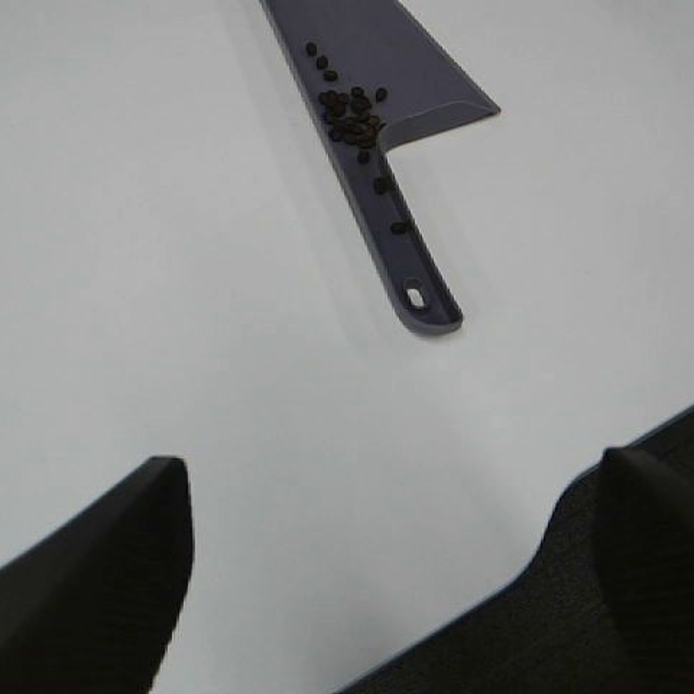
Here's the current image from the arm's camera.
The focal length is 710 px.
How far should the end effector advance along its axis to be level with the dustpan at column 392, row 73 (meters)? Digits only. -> 0.380
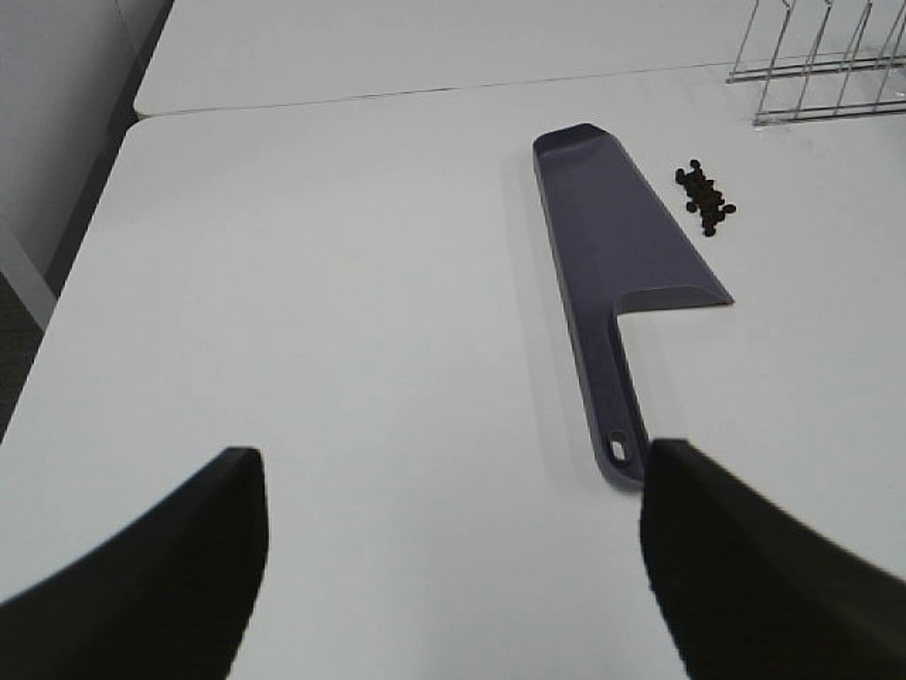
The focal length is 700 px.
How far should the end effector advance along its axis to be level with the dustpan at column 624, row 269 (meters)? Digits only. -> 0.368
